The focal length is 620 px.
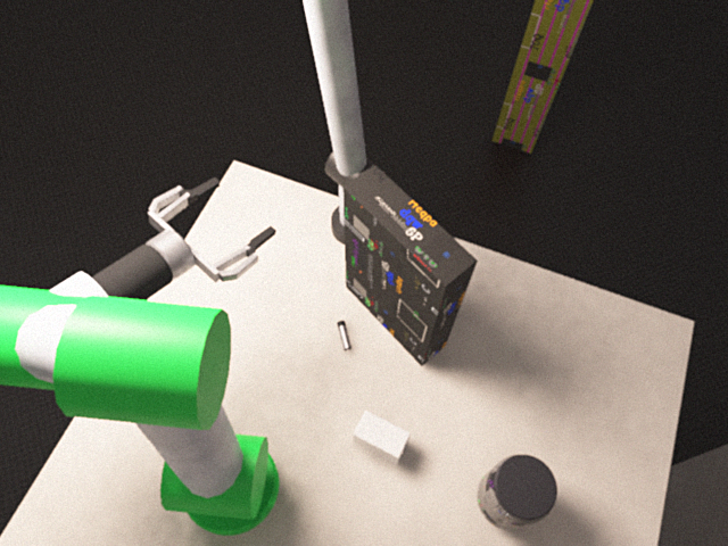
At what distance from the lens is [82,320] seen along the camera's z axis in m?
0.501

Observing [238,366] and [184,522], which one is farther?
[238,366]

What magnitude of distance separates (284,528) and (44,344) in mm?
475

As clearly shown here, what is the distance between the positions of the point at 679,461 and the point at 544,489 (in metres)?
1.299

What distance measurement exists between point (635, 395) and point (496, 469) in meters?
0.311

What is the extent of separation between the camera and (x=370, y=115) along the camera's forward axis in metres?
2.445

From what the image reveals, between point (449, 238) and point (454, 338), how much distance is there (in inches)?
12.04

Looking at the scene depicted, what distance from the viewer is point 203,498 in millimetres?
772

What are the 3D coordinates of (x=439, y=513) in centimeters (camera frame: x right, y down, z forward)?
(11.1, 35.3, 91.2)

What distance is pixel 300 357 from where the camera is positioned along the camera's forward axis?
101.8cm

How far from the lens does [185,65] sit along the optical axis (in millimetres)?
2546

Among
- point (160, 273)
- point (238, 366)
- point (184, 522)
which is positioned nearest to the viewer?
point (160, 273)

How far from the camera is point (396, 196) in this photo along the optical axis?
0.803m

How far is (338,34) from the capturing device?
67.9 cm

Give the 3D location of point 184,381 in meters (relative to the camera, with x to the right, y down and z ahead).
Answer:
(-0.138, 0.084, 0.485)

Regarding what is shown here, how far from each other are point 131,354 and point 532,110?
77.64 inches

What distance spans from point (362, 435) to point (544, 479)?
0.260 meters

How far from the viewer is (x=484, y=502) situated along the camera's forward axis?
2.866 feet

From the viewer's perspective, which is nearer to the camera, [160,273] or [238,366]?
[160,273]

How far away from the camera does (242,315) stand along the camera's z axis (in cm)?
105.0

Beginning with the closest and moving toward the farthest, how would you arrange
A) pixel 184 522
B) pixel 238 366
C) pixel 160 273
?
pixel 160 273, pixel 184 522, pixel 238 366

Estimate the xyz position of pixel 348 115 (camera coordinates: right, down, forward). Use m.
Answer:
(-0.020, -0.204, 0.810)
